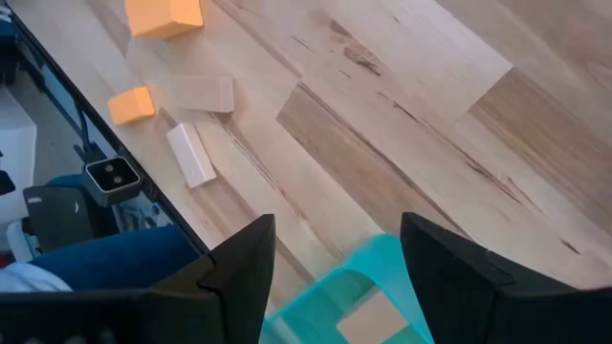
Operator: To put the yellow-orange block at pixel (x=130, y=105) at the image centre by turning the camera, should the camera turn left or right?
[a] left [b] right
Robot: [a] left
Operator: In the picture, is moving to the tan wooden block at pixel (x=185, y=143) from the centre a move away from or towards the right edge?
[a] away from [b] towards
Robot: [a] away from
Operator: Pulling the yellow-orange block at pixel (x=130, y=105) to centre it in the picture: is the leading edge its right or left side?
[a] left [b] right
Robot: [b] right
